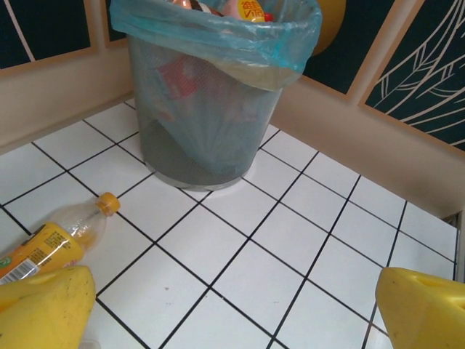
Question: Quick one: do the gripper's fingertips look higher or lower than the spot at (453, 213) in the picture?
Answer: lower

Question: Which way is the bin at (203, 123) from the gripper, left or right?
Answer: left

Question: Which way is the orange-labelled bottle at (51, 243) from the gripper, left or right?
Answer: left

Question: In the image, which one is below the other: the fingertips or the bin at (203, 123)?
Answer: the fingertips

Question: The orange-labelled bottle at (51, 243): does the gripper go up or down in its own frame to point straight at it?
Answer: down

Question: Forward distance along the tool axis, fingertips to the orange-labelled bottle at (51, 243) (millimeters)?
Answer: 184

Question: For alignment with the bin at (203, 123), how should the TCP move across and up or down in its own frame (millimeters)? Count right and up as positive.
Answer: (-39, -35)

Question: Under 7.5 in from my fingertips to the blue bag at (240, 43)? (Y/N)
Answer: N

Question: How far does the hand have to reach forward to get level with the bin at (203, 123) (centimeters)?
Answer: 30.4

